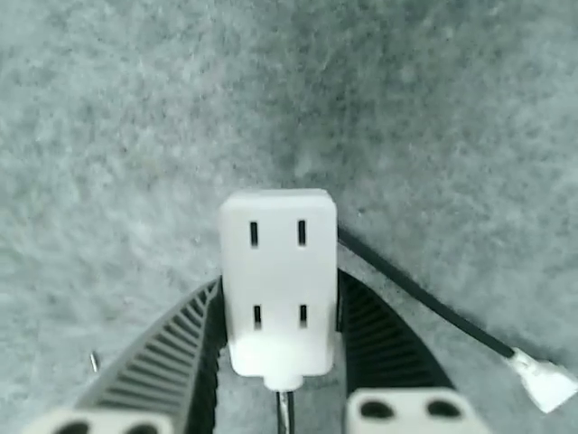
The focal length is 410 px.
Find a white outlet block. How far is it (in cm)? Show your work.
Position in the image: (278, 272)
Endpoints: (223, 292), (337, 289)
Size in the image = sqrt((337 - 223)**2 + (292 - 289)**2) = 114 px
True size ~ 3.2 cm
Depth = focal length * true size / size in the image = 410 * 3.2 / 114 = 11.5 cm
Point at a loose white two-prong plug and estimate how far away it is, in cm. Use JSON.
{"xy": [546, 384], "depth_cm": 19.3}
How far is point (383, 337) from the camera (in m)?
0.098
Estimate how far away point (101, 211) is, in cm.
16.7
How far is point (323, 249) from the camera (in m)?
0.113
